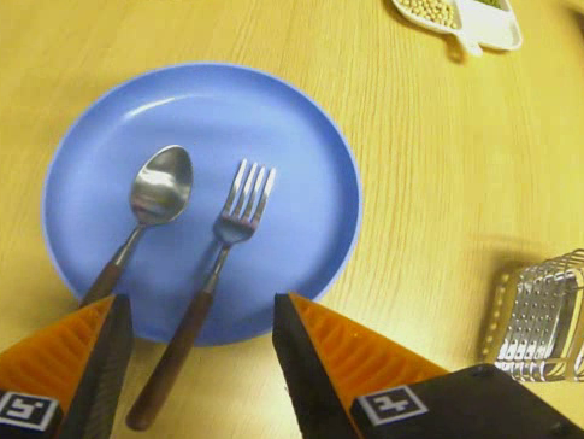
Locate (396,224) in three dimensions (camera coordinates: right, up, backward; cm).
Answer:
(7.4, -0.6, -27.1)

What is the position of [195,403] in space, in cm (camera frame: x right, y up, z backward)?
(-5.1, -13.5, -22.0)

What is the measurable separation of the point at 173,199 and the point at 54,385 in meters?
0.174

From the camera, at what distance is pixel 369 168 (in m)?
0.281

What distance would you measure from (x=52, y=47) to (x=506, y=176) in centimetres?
42.5

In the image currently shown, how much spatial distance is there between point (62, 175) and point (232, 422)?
0.218 m

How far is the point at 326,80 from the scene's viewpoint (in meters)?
0.303

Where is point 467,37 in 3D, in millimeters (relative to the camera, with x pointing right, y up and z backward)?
(181, 185, -318)

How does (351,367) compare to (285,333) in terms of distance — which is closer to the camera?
(351,367)

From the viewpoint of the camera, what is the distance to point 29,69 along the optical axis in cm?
27.3

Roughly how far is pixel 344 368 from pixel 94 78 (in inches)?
12.11

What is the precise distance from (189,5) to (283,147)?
202mm

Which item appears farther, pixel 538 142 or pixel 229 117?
pixel 538 142

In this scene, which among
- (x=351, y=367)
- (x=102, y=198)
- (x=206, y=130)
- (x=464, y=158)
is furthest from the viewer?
(x=464, y=158)

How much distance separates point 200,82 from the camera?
0.876ft

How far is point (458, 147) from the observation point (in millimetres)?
295

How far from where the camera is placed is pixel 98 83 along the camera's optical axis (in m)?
0.277

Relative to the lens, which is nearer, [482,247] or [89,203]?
[89,203]

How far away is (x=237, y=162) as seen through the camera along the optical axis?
0.263 m

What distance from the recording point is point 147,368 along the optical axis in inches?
8.80

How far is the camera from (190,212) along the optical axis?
250 millimetres

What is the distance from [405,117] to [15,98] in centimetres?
33.3

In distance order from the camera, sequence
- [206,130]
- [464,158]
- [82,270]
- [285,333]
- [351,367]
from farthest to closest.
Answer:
[464,158]
[206,130]
[82,270]
[285,333]
[351,367]
